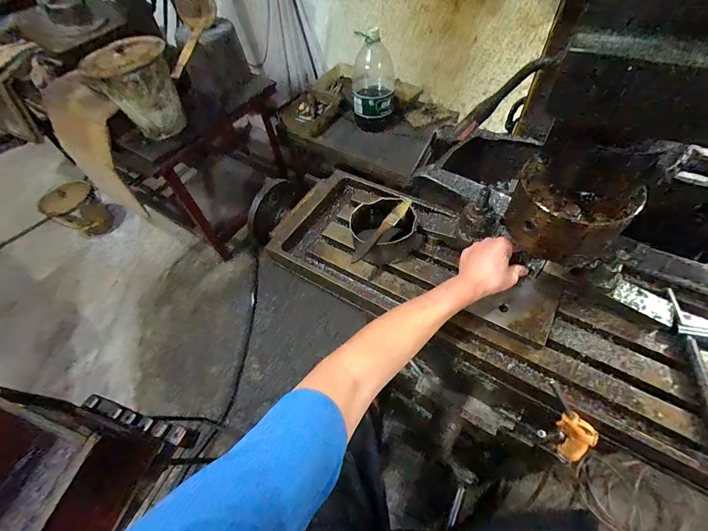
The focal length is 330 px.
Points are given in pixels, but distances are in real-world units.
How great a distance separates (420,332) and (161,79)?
3.979ft

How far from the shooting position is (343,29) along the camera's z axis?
168.0cm

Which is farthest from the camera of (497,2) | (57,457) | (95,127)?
(95,127)

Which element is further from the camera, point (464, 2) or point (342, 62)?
point (342, 62)

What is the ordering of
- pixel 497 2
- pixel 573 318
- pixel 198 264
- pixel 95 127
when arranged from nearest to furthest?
pixel 573 318, pixel 497 2, pixel 95 127, pixel 198 264

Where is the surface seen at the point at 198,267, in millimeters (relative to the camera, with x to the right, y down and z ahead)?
(-812, 9, 1739)

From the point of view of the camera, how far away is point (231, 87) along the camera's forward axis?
137.7cm

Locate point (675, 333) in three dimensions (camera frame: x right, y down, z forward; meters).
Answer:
(0.433, 0.092, 0.448)

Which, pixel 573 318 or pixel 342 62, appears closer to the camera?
pixel 573 318

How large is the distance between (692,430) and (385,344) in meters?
0.384

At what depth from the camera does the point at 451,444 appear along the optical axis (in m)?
0.581

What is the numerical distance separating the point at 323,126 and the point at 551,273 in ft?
4.242

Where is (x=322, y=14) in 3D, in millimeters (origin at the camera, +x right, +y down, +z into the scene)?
(-161, -1291, 1709)

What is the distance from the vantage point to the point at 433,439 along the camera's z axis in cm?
60.0

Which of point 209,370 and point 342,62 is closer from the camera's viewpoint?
point 209,370

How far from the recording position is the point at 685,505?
995mm

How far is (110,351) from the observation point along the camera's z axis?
58.87 inches

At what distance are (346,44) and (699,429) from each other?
6.380 ft

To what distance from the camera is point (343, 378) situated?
323 millimetres

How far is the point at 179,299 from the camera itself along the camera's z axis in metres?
1.640

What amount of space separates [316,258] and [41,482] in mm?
588

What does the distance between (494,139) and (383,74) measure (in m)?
0.919

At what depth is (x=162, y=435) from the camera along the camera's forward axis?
626 mm
